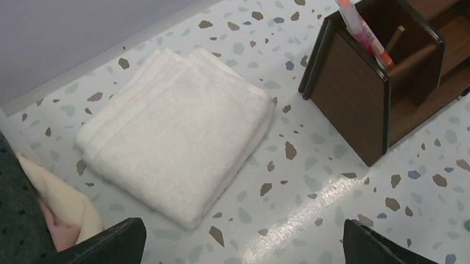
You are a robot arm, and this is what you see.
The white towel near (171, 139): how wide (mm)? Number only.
175
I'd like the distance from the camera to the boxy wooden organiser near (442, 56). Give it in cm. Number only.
34.0
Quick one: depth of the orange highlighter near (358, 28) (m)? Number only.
0.310
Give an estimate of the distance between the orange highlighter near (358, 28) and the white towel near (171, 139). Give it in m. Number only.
0.231
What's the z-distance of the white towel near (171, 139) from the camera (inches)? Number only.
15.6
